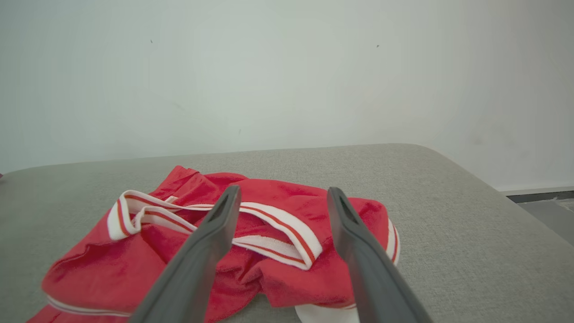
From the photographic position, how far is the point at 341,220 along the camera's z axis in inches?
3.38

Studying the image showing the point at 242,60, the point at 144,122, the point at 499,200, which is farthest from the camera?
the point at 144,122

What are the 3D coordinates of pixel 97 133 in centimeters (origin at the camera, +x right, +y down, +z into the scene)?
(-55.1, -8.1, 64.5)

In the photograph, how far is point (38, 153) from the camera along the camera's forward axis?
0.68 metres

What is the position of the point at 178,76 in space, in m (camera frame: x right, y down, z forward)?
(-0.276, -0.219, 0.578)

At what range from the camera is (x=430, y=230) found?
244mm

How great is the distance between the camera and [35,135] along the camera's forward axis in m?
0.65

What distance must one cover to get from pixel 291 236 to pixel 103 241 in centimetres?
12.6

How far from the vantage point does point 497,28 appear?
0.53 metres

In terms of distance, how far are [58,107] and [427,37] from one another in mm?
1018

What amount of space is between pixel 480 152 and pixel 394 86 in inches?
15.41

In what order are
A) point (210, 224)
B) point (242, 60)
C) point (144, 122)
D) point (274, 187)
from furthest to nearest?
point (144, 122), point (242, 60), point (274, 187), point (210, 224)

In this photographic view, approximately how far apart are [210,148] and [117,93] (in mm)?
284

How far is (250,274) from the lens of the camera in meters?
0.15

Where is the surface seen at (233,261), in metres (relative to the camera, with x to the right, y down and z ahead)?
(-0.036, 0.073, 0.159)

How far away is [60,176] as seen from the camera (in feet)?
1.35

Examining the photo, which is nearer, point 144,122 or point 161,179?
point 161,179

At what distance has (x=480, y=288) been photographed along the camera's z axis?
186 millimetres

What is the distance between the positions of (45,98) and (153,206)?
0.74 metres

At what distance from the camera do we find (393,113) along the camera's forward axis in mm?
630

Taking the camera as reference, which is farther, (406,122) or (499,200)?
(406,122)

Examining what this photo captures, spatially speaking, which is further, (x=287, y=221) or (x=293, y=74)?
(x=293, y=74)

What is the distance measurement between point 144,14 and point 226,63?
0.21 m
